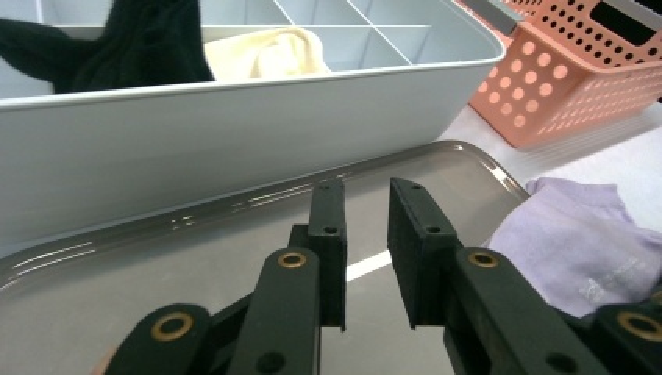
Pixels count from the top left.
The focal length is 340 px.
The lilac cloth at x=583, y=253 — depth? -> 18.6 cm
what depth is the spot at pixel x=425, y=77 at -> 17.6 cm
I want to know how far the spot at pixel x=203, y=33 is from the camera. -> 17.9 cm
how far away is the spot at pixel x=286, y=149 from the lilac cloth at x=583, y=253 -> 17.2 cm
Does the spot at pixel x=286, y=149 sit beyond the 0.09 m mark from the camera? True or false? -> true
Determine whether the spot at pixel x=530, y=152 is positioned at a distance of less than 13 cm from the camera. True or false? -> false
